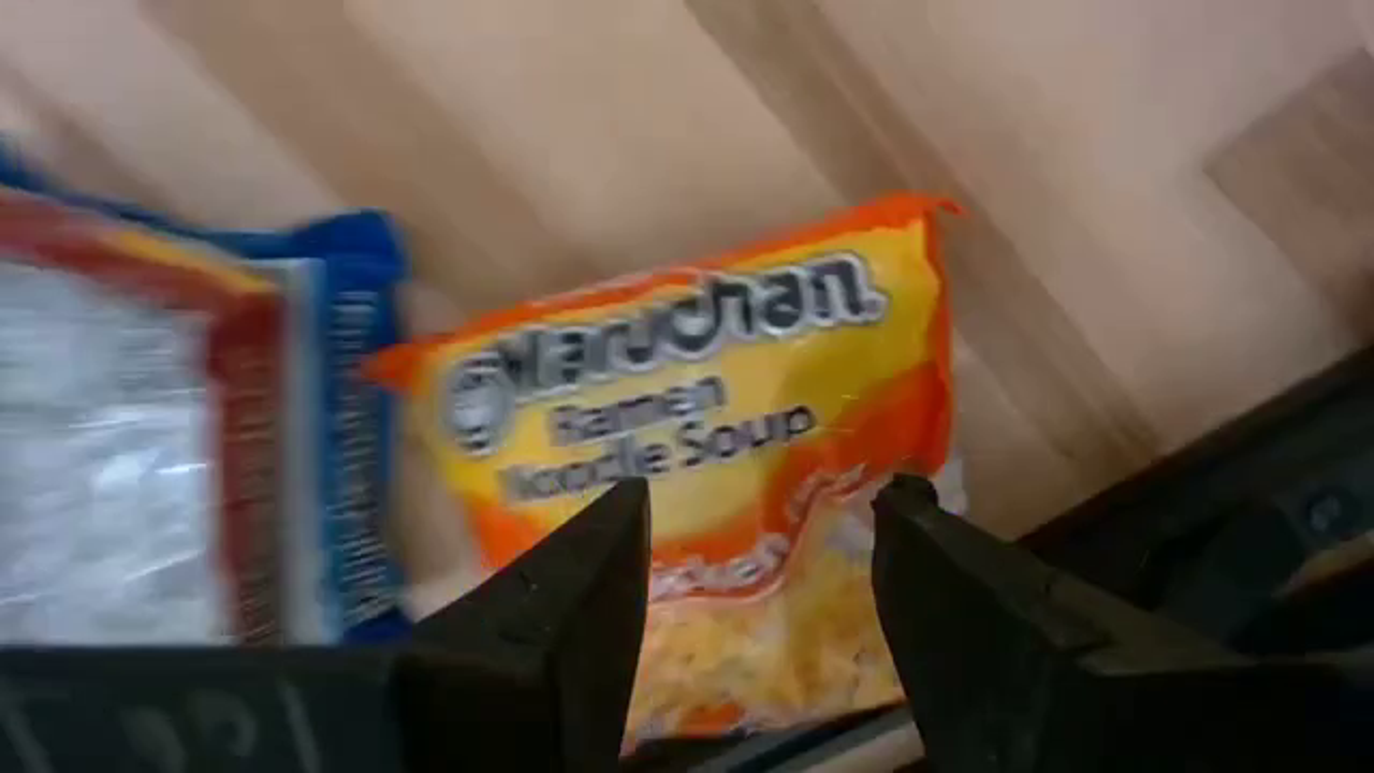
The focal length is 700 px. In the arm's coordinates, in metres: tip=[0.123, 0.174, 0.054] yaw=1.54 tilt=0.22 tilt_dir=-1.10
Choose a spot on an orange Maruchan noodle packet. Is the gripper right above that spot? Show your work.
Orange Maruchan noodle packet: pixel (709, 449)
Where the gripper would land: (780, 420)
Error right in the image ≈ -0.014 m
Error up in the image ≈ -0.006 m
Image right, in the arm's axes = (cos(yaw), sin(yaw)) = (cos(1.54), sin(1.54)) = (0.031, 1.000)
Image up, in the arm's axes = (-sin(yaw), cos(yaw)) = (-1.000, 0.031)
Move = error right * image right + error up * image up = -0.014 * (0.031, 1.000) + (-0.006) * (-1.000, 0.031) = (0.006, -0.014) m
New position = tip + move = (0.123, 0.174) + (0.006, -0.014) = (0.129, 0.160) m
Length of the move = sqrt(0.006^2 + (-0.014)^2) = 0.015 m
Lined up (within 0.02 m)? 0.015 < 0.02, so yes
